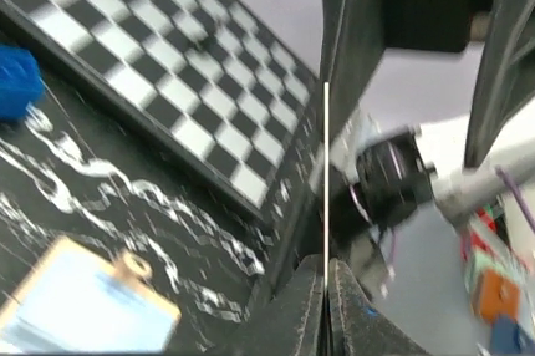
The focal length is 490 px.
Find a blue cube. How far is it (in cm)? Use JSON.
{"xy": [8, 85], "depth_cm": 33.2}
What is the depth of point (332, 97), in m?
0.176
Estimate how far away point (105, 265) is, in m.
0.359
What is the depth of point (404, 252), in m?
0.696
